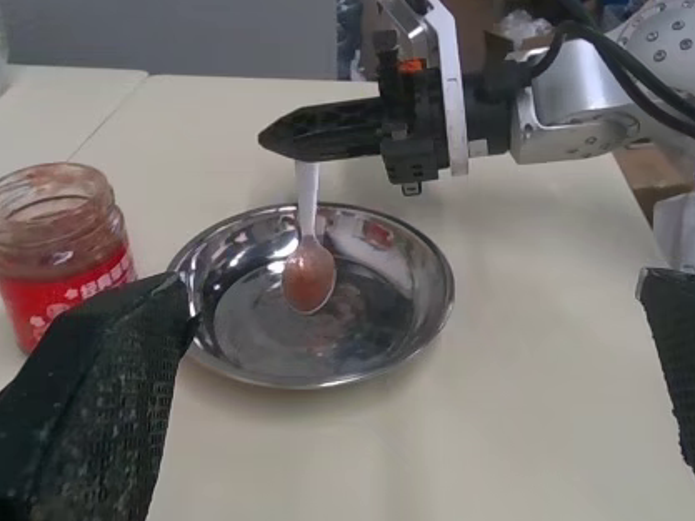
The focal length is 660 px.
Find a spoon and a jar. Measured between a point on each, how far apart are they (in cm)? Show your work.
Spoon: at (310, 275), depth ≈ 33.2 cm
Jar: at (50, 220), depth ≈ 26.6 cm
Gap across the image ≈ 10.4 cm
Depth gap = 33.2 - 26.6 = 6.6 cm
Straight-line distance = sqrt(gap across the image^2 + depth gap^2) = sqrt(10.4^2 + 6.6^2) = 12.3 cm
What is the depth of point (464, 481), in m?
0.257
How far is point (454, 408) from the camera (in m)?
0.287
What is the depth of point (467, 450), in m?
0.269
